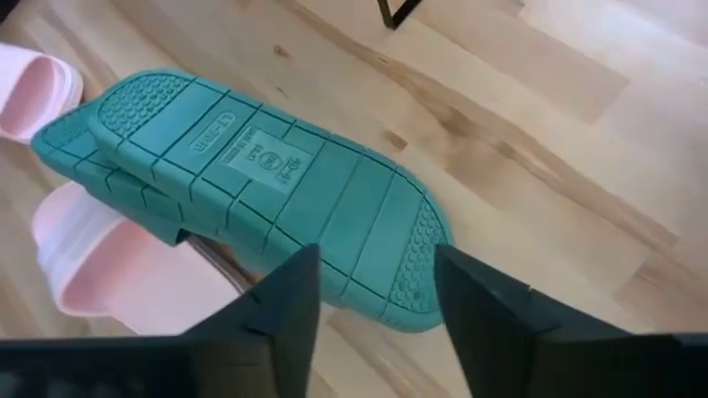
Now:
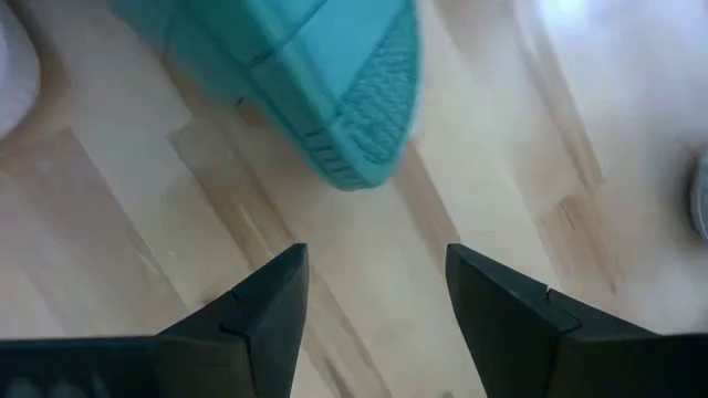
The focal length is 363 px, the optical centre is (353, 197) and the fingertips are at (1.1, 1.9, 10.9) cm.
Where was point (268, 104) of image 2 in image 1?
[354, 308]
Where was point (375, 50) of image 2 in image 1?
[405, 248]
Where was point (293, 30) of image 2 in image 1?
[349, 276]
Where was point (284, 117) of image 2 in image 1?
[363, 311]
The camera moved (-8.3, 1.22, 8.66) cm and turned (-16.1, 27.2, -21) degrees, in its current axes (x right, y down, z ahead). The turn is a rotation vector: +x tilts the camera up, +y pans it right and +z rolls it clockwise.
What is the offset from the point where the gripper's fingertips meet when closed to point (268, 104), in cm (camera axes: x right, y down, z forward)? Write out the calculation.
Match in image 1: (354, 308)
Lens distortion: small
Without the rotation = (354, 308) rotated by (16.1, -27.2, 21) degrees = (148, 169)
Parallax in x = 148 − 268 = -120 px
Pixels from centre = 148 − 353 = -205 px
Depth = (focal length × move right − pixels from centre × move ahead) ÷ parallax = (363 × (-8.3) − (-205) × 8.66) ÷ (-120) = (-3012.9 − (-1775.3)) ÷ (-120) = -1237.6 ÷ (-120) = 10.3 cm
Right of the camera = (x − centre x) × depth ÷ focal length = (268 − 353) × 10.3 ÷ 363 = -2.4 cm
Down from the camera = (y − centre y) × depth ÷ focal length = (104 − 197) × 10.3 ÷ 363 = -2.6 cm
From the fingertips = (right, down, depth) − fingertips = (-2.4, -2.6, 10.3) − (1.1, 1.9, 10.9) = (-3.5, -4.5, -0.6) cm
Between the fingers? no
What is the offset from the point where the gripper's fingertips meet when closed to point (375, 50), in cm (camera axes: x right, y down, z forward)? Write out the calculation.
Match in image 1: (405, 248)
Lens distortion: small
Without the rotation = (405, 248) rotated by (16.1, -27.2, 21) degrees = (227, 128)
Parallax in x = 227 − 375 = -148 px
Pixels from centre = 227 − 353 = -126 px
Depth = (focal length × move right − pixels from centre × move ahead) ÷ parallax = (363 × (-8.3) − (-126) × 8.66) ÷ (-148) = (-3012.9 − (-1091.16)) ÷ (-148) = -1921.74 ÷ (-148) = 13.0 cm
Right of the camera = (x − centre x) × depth ÷ focal length = (375 − 353) × 13.0 ÷ 363 = 0.8 cm
Down from the camera = (y − centre y) × depth ÷ focal length = (50 − 197) × 13.0 ÷ 363 = -5.3 cm
From the fingertips = (right, down, depth) − fingertips = (0.8, -5.3, 13.0) − (1.1, 1.9, 10.9) = (-0.3, -7.2, 2.1) cm
Between the fingers? no
